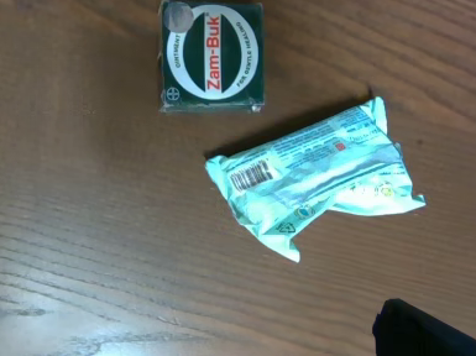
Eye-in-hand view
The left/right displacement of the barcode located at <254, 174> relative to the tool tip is 4.6 centimetres to the right.
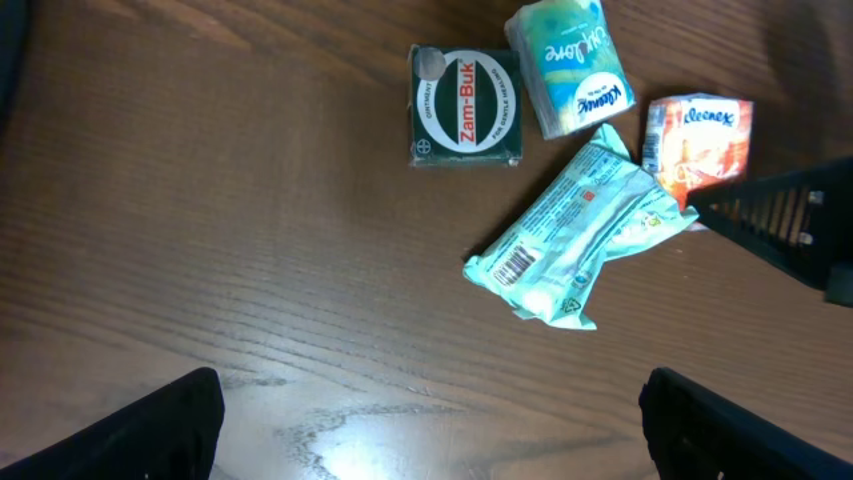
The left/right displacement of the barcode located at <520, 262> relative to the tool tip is 5.1 centimetres to the right.
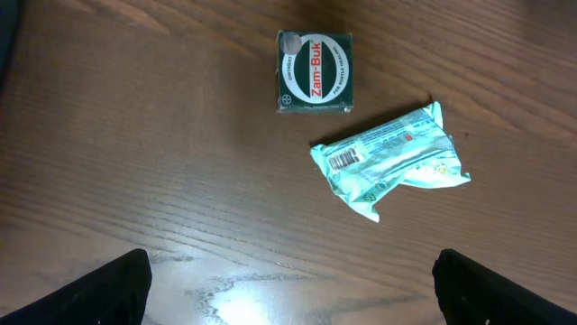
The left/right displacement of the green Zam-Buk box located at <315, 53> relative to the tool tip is 2.0 centimetres to the right.
